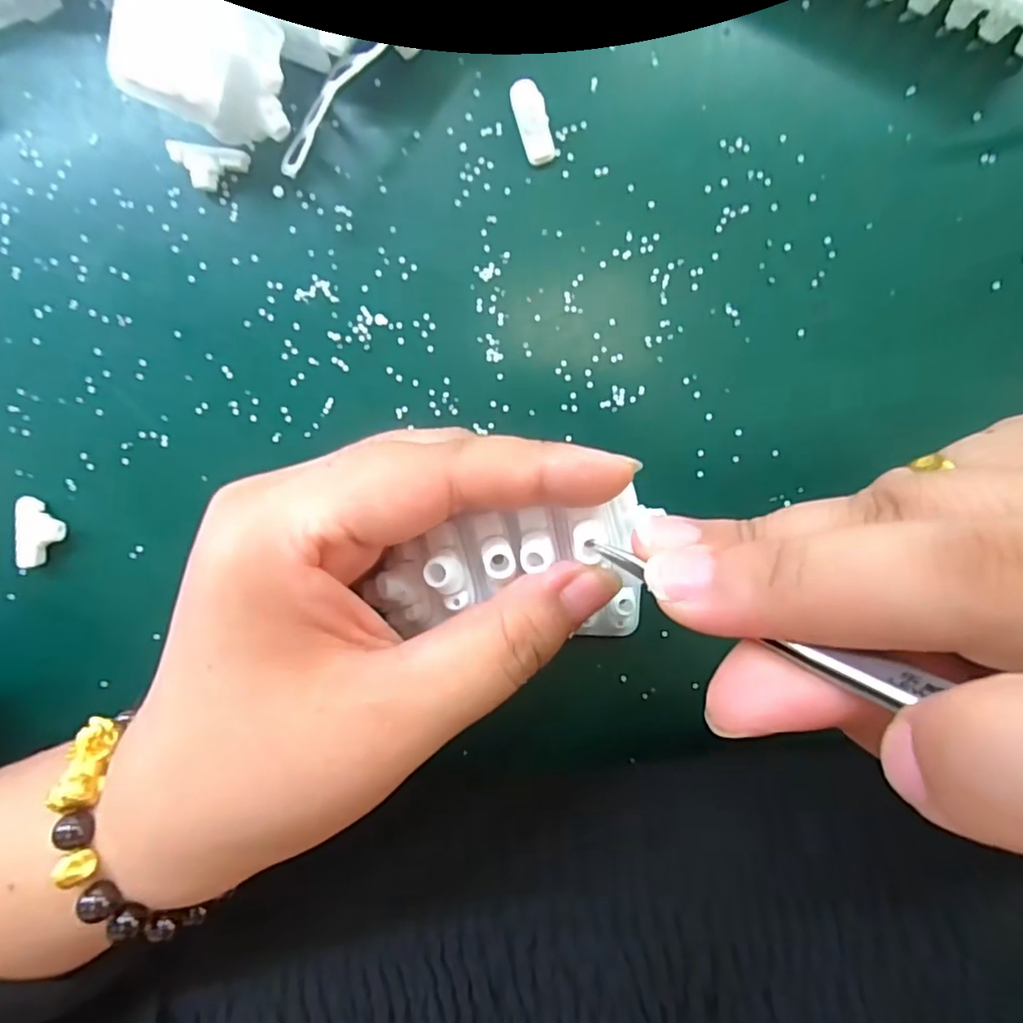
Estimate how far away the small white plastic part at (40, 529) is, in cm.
20.1
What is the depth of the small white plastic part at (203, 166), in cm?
18.6
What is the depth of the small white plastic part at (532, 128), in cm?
18.5
